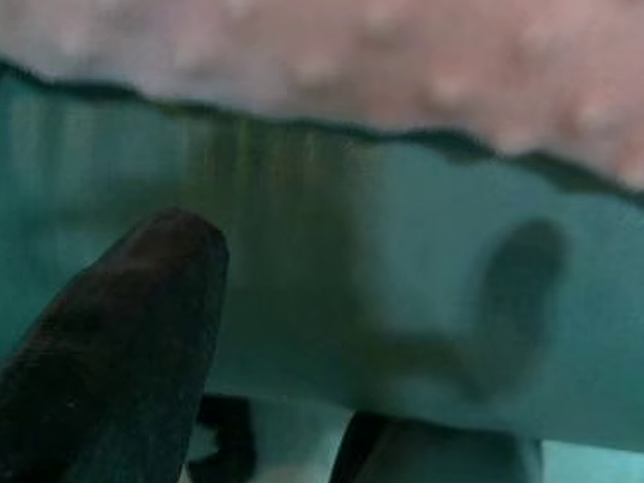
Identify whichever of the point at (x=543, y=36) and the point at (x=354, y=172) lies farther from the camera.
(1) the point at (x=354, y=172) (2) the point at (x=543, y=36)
(1) the point at (x=354, y=172)

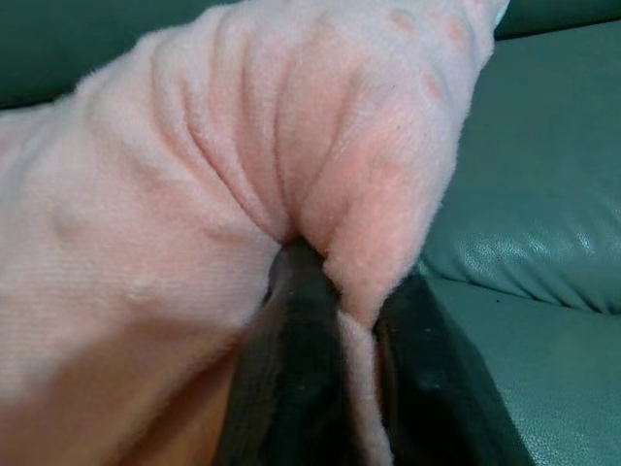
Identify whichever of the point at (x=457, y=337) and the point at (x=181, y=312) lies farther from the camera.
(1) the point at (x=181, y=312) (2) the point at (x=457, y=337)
(1) the point at (x=181, y=312)

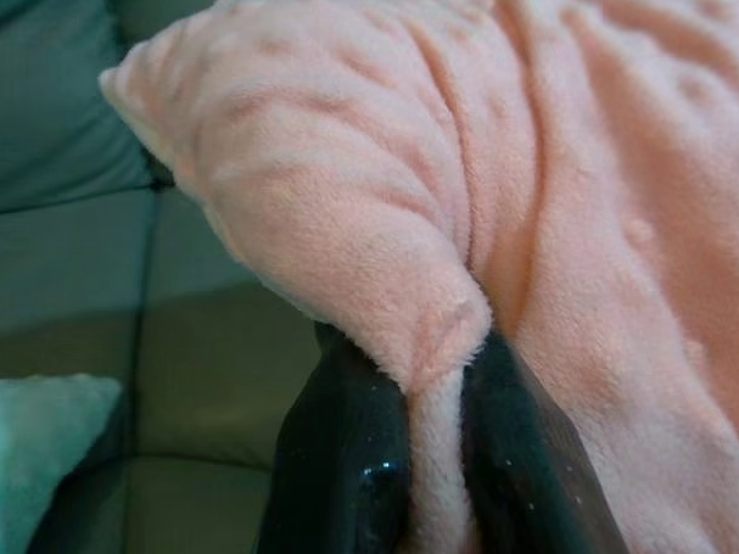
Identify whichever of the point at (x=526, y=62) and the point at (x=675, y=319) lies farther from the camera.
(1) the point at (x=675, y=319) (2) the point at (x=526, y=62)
(2) the point at (x=526, y=62)

